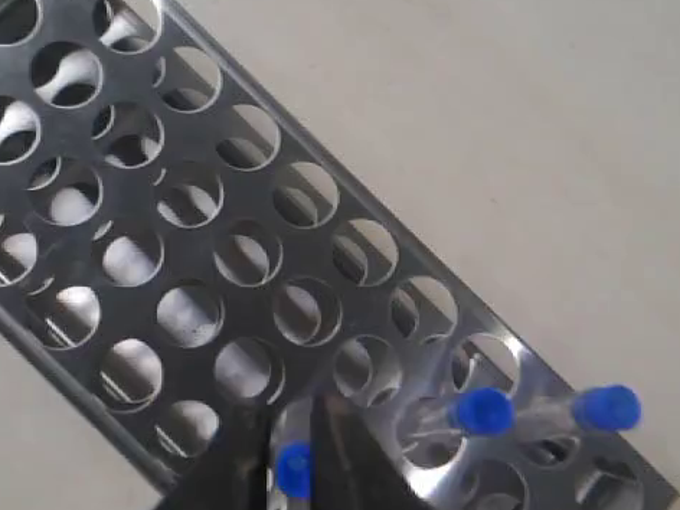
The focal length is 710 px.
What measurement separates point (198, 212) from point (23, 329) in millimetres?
62

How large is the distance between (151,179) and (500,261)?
0.17 meters

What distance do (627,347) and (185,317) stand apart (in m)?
0.21

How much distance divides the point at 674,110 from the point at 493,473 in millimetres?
216

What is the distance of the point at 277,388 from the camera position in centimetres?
21.4

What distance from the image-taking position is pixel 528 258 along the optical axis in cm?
32.4

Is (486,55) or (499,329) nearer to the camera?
(499,329)

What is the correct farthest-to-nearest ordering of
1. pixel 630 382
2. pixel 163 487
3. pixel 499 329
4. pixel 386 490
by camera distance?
pixel 630 382 → pixel 499 329 → pixel 163 487 → pixel 386 490

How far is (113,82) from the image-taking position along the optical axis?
8.54 inches

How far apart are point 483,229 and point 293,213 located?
4.92 inches

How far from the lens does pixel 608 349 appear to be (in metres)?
0.32

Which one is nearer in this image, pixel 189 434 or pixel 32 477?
pixel 189 434

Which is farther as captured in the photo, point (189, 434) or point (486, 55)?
point (486, 55)

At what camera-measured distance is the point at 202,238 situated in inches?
8.58

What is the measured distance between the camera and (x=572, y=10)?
1.132 ft

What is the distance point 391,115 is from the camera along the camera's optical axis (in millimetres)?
321

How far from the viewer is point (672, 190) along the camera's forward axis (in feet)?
1.12

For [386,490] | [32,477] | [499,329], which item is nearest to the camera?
[386,490]

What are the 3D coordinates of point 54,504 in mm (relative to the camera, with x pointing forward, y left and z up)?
(273, 112, -98)

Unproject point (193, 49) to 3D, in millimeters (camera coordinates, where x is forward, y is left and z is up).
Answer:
(223, 46, 65)

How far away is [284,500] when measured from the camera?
0.21 metres

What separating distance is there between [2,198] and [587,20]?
0.27 metres

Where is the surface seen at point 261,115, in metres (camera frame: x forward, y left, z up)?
(0.226, 0.025, 0.044)
